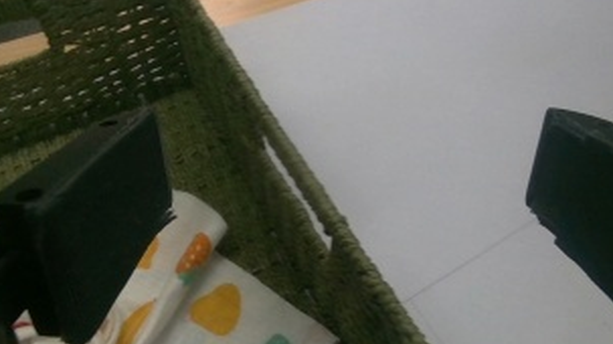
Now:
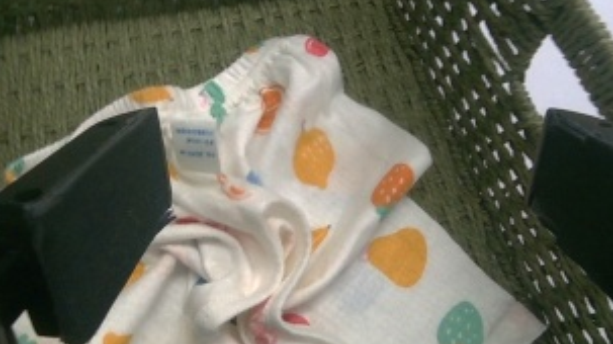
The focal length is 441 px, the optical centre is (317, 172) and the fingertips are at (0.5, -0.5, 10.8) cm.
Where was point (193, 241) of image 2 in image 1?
[27, 341]
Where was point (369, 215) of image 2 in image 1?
[173, 283]
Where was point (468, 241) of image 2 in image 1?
[279, 282]
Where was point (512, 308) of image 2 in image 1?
[313, 330]
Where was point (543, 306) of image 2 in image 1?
[339, 322]
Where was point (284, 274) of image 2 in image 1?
out of view
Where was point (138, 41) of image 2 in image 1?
out of view
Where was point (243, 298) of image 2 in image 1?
out of view
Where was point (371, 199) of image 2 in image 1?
[176, 268]
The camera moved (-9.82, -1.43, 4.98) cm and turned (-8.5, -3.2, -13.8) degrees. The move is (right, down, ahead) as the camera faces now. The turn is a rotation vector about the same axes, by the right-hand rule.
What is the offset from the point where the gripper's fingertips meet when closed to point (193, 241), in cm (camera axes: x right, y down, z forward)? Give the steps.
Same point in image 1: (27, 341)
Lens distortion: small
Without the rotation = (27, 341) rotated by (8.5, 3.2, 13.8) degrees = (48, 201)
Shift in x = 48 - 193 = -145 px
Pixels from centre = 48 - 317 = -269 px
Depth = (focal length * move right - pixels from centre * move ahead) / shift = (441 * (-9.82) - (-269) * 4.98) / (-145) = (-4330.62 - (-1339.62)) / (-145) = -2991 / (-145) = 20.6 cm
Right of the camera = (x - centre x) * depth / focal length = (193 - 317) * 20.6 / 441 = -5.8 cm
Down from the camera = (y - centre y) * depth / focal length = (241 - 172) * 20.6 / 441 = 3.2 cm
From the fingertips = (right, down, depth) - fingertips = (-5.8, 3.2, 20.6) - (0.5, -0.5, 10.8) = (-6.3, 3.7, 9.8) cm
If I closed now, would that point be between the fingertips? no
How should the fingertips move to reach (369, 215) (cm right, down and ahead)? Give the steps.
Same point in image 1: (173, 283)
Lens distortion: small
Without the rotation = (173, 283) rotated by (8.5, 3.2, 13.8) degrees = (188, 182)
Shift in x = 188 - 369 = -181 px
Pixels from centre = 188 - 317 = -129 px
Depth = (focal length * move right - pixels from centre * move ahead) / shift = (441 * (-9.82) - (-129) * 4.98) / (-181) = (-4330.62 - (-642.42)) / (-181) = -3688.2 / (-181) = 20.4 cm
Right of the camera = (x - centre x) * depth / focal length = (369 - 317) * 20.4 / 441 = 2.4 cm
Down from the camera = (y - centre y) * depth / focal length = (215 - 172) * 20.4 / 441 = 2.0 cm
From the fingertips = (right, down, depth) - fingertips = (2.4, 2.0, 20.4) - (0.5, -0.5, 10.8) = (1.9, 2.5, 9.6) cm
If I closed now, would that point be between the fingertips? no
